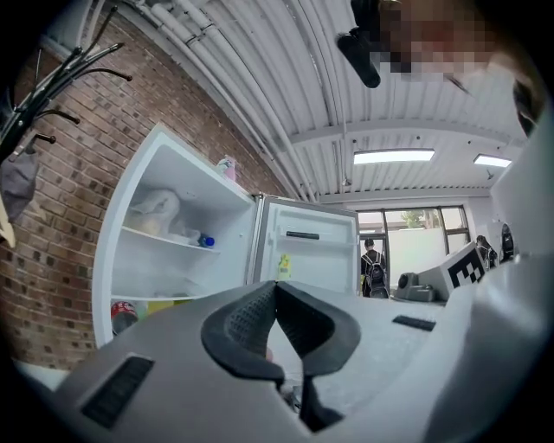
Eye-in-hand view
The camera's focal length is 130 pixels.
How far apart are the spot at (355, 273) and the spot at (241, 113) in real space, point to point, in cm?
151.6 cm
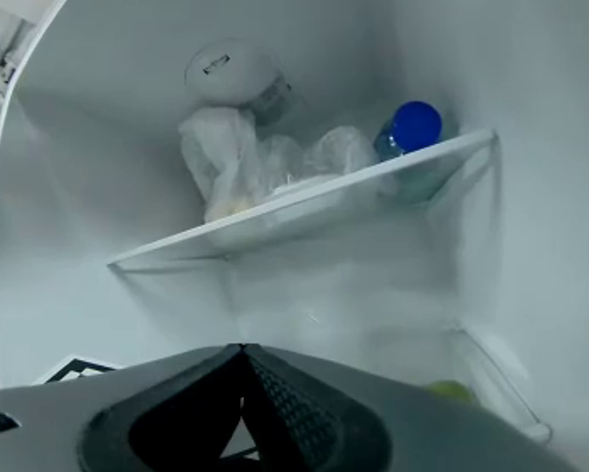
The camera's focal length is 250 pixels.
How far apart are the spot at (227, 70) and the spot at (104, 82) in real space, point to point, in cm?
15.8 cm
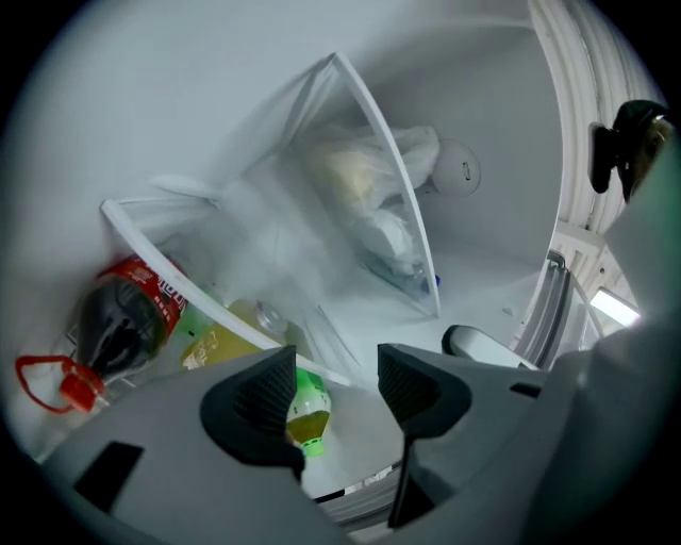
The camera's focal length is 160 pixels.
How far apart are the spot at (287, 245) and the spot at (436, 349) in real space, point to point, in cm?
39.2 cm
